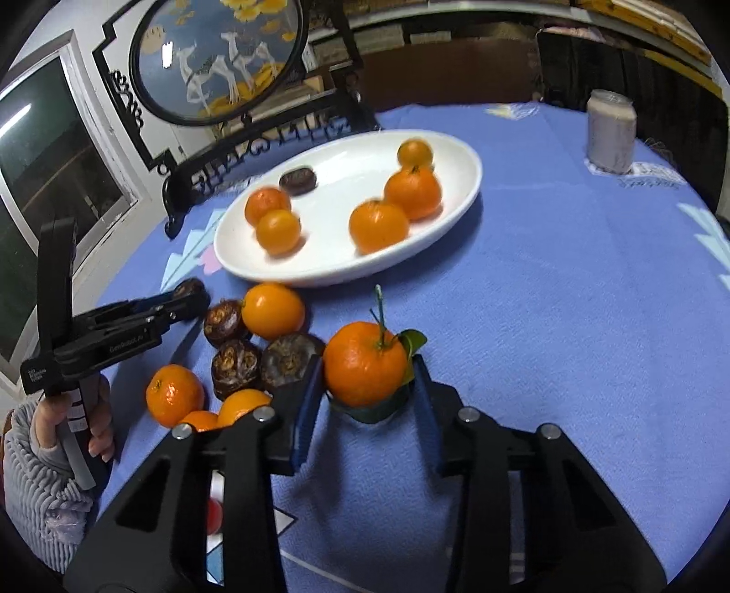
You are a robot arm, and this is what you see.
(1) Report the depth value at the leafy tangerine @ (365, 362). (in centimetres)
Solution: Roughly 11.0 centimetres.
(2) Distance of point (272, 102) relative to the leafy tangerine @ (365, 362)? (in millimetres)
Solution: approx 1343 millimetres
